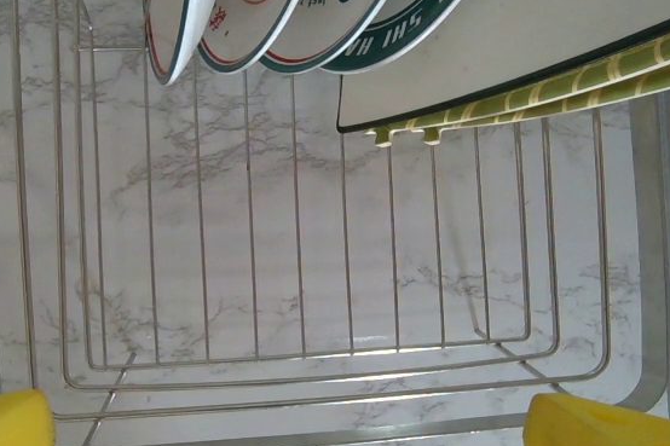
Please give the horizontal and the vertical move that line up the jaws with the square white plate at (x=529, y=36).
Shift 10.0 cm right and 6.4 cm up.
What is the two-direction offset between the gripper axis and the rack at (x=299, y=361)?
It's 0.6 cm right and 14.1 cm down in the gripper's frame.
